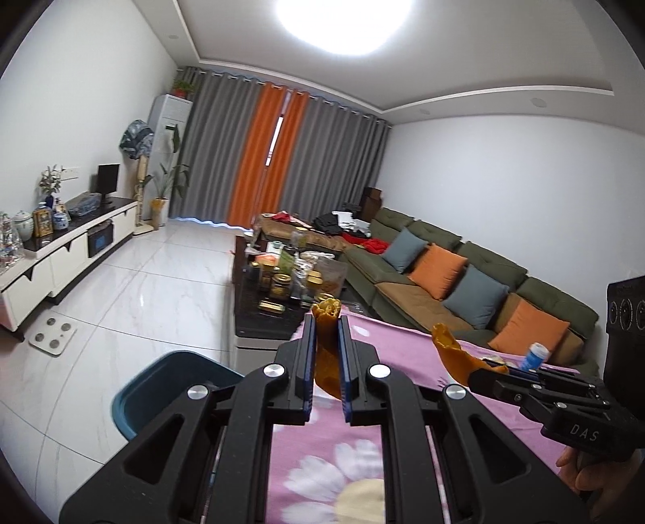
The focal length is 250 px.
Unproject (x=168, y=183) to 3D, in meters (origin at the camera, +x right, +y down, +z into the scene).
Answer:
(-2.105, -1.051, 2.773)

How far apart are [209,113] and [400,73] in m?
2.61

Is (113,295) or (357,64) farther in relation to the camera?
(357,64)

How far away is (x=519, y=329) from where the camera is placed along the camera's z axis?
112.8cm

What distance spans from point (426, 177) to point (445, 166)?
32.6cm

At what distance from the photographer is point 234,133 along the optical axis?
3.08 meters

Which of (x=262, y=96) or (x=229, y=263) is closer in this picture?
(x=229, y=263)

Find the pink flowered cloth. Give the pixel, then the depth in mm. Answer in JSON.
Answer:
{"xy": [322, 463], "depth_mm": 200}

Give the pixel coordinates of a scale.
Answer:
(53, 334)

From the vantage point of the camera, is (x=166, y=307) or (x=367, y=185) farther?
(x=367, y=185)

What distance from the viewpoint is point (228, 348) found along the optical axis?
1279 mm

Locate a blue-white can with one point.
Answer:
(534, 355)

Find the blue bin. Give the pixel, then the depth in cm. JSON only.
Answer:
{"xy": [161, 387], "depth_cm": 27.8}

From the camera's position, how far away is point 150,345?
1.04 metres

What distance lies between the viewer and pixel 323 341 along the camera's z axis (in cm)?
12.8

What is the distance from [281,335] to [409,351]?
55.5 centimetres

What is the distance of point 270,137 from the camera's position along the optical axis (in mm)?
3263

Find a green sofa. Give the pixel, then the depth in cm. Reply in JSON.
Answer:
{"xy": [492, 264], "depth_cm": 166.7}

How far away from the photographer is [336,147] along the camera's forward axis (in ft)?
11.74

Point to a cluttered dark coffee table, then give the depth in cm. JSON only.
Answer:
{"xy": [258, 318], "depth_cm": 96.8}

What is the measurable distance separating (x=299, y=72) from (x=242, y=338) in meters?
3.30

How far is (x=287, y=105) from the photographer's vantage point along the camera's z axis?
3.13 metres

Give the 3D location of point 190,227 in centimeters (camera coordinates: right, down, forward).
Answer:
(-183.6, -46.1, 306.1)
